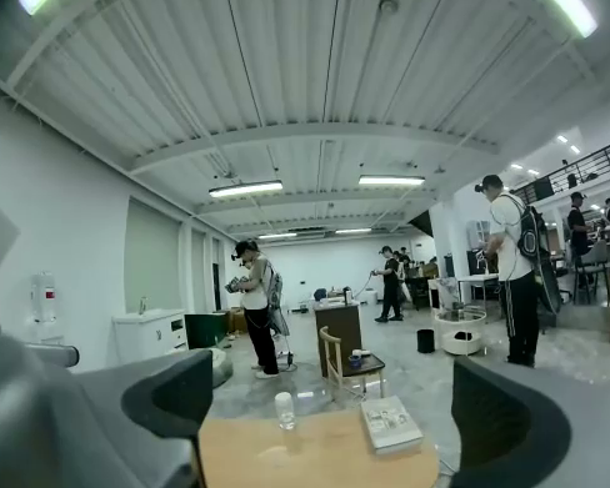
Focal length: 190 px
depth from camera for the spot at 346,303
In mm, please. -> About 2023 mm from the camera.
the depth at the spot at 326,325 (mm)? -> It's roughly 1821 mm from the lens.
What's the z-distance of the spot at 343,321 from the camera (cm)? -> Close to 183.4 cm.
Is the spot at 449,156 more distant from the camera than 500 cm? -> Nope
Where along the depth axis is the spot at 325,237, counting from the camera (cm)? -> 484.0 cm, roughly.
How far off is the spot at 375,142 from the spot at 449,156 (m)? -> Roughly 1.335 m.
